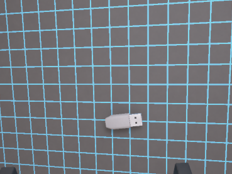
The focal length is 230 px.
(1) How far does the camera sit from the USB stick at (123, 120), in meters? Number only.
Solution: 0.225
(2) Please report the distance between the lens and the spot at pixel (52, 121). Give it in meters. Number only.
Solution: 0.254
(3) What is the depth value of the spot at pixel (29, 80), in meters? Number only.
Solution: 0.254
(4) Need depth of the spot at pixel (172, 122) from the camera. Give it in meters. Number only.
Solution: 0.225
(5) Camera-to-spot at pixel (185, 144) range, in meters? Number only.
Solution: 0.225
